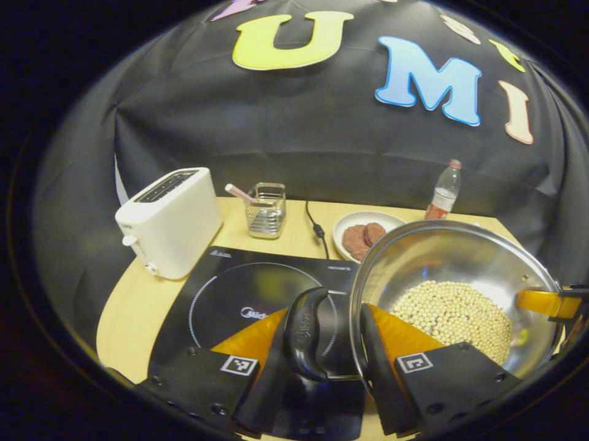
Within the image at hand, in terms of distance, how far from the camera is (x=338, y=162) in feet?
1.667

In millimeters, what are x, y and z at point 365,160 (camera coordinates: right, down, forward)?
(191, -191, 489)

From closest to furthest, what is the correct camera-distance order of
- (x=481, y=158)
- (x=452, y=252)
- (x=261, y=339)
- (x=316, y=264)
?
(x=261, y=339) → (x=452, y=252) → (x=316, y=264) → (x=481, y=158)

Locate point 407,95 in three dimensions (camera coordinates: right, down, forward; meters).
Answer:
(0.273, -0.376, 0.343)

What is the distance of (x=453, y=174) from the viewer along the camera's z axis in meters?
0.337

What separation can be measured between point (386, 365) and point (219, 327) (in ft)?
0.711

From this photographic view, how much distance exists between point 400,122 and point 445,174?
0.196 m

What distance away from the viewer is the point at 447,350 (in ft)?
0.163

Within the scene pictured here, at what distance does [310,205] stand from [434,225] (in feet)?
1.347

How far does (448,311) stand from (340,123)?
0.506 meters

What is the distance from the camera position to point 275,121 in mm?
460

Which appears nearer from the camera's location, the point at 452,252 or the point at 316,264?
the point at 452,252

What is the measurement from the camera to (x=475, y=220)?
0.461m

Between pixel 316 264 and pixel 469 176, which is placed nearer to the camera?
pixel 316 264

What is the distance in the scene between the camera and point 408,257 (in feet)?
0.622

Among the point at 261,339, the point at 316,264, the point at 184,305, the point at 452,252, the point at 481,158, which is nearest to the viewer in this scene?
the point at 261,339

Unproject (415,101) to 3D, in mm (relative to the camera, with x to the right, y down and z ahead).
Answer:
(299, -363, 347)

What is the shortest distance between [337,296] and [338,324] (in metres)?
0.043

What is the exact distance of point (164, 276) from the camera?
1.086 feet

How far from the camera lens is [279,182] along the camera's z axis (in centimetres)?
57.9

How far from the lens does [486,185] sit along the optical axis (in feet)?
1.342

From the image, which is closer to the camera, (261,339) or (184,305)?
(261,339)

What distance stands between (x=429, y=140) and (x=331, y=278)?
487 millimetres
